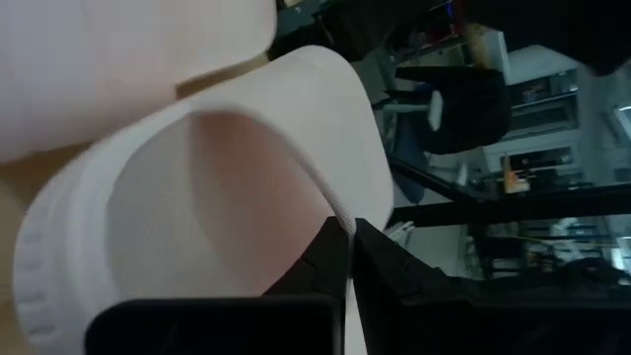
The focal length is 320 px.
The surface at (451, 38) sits 298 centimetres from the camera.
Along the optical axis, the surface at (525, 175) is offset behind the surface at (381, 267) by 447 centimetres.
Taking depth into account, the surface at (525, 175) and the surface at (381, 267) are 536 centimetres apart.
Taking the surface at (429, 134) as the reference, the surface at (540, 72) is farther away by 221 centimetres.
